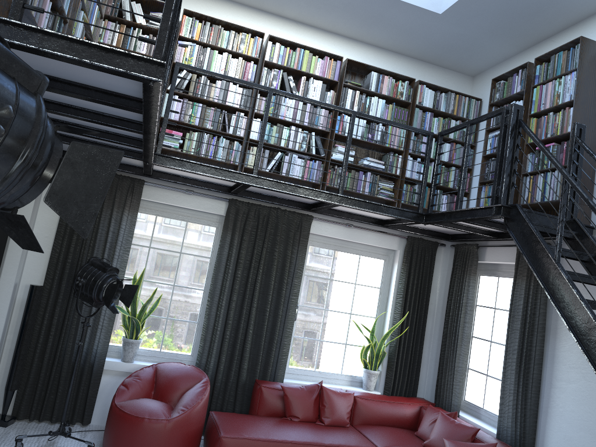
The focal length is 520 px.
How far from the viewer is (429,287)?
19.4ft

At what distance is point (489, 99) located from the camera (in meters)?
6.05

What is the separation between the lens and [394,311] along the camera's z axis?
19.4 feet

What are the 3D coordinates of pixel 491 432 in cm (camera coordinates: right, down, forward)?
(181, 215, 483)

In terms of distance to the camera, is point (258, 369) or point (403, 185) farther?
point (403, 185)

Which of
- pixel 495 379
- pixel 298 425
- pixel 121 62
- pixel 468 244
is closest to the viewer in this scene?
pixel 121 62

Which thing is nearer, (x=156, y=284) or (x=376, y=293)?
(x=156, y=284)

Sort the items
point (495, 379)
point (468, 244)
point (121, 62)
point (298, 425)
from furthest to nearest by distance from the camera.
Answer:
point (468, 244) > point (495, 379) > point (298, 425) > point (121, 62)

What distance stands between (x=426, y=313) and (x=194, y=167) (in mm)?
3159

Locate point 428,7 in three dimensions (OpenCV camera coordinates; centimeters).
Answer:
(130, -195, 515)

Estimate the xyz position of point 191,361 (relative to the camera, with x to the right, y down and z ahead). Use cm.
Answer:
(-110, 164, 533)

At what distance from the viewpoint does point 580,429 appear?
3982 mm

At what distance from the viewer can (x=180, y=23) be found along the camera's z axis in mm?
5180

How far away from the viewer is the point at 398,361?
572 cm

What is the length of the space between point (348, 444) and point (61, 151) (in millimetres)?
4214

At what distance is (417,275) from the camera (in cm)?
593

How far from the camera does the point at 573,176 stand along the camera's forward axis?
166 inches

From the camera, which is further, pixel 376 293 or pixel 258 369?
pixel 376 293

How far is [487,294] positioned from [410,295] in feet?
2.72

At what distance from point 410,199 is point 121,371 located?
138 inches

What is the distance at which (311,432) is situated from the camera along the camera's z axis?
4.59m

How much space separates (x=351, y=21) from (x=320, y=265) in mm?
2721

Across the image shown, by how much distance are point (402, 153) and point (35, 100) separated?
201 inches
